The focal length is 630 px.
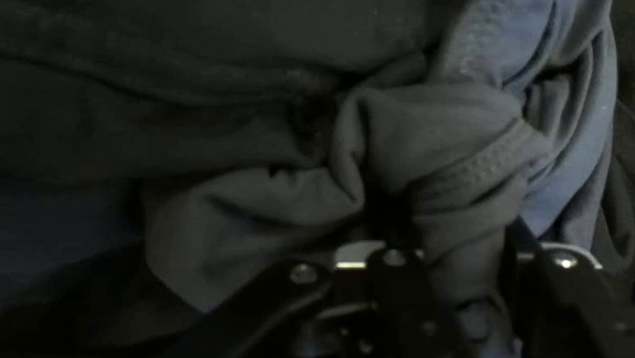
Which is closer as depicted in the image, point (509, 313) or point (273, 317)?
point (273, 317)

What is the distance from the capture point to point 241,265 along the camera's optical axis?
5.45 inches

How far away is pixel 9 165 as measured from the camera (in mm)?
128

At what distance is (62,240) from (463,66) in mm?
95

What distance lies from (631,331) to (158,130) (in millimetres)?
94

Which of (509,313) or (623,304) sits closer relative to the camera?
(623,304)

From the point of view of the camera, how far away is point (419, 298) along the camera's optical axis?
0.107m

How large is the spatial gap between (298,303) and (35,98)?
66 millimetres

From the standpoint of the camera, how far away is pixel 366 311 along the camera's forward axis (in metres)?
0.116

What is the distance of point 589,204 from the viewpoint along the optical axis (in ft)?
0.537

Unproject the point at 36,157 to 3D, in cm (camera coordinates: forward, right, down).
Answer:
(12.8, -5.6, -0.4)

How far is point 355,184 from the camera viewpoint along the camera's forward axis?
0.134m

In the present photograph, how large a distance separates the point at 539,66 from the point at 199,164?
8.3 centimetres

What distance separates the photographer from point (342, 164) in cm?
13.3

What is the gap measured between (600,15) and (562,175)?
0.041 metres

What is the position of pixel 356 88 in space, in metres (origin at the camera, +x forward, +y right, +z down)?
(0.136, 0.008, -0.020)

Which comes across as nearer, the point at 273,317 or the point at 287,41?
the point at 273,317

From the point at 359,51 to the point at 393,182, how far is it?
29mm

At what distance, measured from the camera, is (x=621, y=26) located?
0.829ft

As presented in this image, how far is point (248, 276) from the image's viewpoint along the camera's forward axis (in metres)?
0.139

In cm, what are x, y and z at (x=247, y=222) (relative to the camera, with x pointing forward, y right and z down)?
(13.9, -1.5, 0.9)
